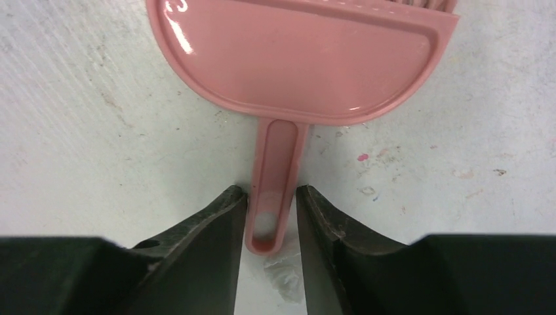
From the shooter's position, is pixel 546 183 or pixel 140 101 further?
pixel 546 183

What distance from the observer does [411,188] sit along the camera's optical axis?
0.496 feet

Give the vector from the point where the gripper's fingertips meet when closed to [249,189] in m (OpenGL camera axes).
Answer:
(-0.011, 0.001, 0.000)

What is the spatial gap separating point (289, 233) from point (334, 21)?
4.27 inches

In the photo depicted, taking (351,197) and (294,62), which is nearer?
(294,62)

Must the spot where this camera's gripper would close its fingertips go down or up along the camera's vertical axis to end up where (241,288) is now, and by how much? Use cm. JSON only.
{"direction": "down", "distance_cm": 6.5}

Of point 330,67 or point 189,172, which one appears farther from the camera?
point 189,172

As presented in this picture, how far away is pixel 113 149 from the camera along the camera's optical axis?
13.9 cm

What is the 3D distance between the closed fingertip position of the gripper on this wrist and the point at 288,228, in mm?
25

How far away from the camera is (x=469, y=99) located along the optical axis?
13.2 centimetres

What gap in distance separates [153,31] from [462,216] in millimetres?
181

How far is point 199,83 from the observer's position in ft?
0.392

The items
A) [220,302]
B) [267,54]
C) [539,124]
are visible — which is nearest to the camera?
[220,302]

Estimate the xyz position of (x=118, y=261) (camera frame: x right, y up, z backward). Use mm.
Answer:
(-21, -14, -38)

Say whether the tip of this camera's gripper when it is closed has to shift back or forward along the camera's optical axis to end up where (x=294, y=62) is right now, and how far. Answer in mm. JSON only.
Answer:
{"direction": "back", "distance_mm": 33}

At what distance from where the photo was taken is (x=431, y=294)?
34 mm

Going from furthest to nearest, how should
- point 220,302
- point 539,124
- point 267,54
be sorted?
1. point 539,124
2. point 267,54
3. point 220,302

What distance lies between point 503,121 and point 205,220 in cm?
14.6

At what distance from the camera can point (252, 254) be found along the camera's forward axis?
0.167 m

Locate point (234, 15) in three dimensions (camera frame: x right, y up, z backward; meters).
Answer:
(-0.016, 0.055, -0.110)

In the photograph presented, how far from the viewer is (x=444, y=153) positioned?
143mm

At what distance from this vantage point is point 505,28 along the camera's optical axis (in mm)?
120

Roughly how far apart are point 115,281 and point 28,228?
17.0cm

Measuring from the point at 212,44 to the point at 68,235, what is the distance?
0.469ft

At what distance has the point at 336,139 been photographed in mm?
139

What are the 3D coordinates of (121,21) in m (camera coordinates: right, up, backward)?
(-0.064, 0.056, -0.116)
